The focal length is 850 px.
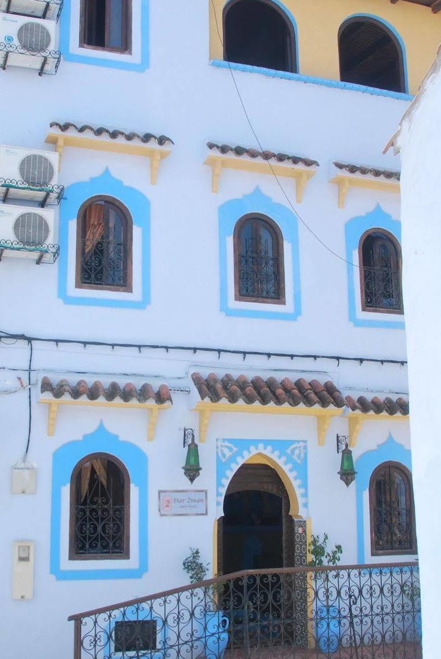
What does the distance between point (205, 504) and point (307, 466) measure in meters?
1.51

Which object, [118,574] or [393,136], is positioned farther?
[118,574]

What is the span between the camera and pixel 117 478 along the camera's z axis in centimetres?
1020

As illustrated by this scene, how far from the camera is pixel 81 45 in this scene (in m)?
11.2

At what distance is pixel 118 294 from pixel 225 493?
9.51ft

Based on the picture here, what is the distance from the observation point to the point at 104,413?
10.1m

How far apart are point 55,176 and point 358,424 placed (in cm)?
497

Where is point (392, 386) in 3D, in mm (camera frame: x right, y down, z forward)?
(2338, 782, 11667)

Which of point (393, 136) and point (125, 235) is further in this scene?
point (125, 235)

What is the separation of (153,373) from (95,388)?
899 millimetres

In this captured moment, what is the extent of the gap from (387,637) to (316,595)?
7.09ft

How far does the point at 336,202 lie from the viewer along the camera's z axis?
39.7 feet

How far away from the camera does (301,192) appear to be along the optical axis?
11821 millimetres

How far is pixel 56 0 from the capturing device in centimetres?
1056

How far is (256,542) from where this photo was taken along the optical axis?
12723 mm

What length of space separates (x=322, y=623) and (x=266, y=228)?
5.22 m

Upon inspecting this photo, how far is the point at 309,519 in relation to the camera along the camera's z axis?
35.6ft

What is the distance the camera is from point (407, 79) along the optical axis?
43.7 feet

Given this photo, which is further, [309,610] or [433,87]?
[309,610]

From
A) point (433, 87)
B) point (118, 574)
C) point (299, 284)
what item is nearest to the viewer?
point (433, 87)

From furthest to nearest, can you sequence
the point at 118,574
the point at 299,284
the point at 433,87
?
the point at 299,284 → the point at 118,574 → the point at 433,87

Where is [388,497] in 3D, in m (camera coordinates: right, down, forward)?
(2.27, 2.28, 11.55)

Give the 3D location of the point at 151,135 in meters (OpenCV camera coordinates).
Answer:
(-0.89, -2.48, 10.86)
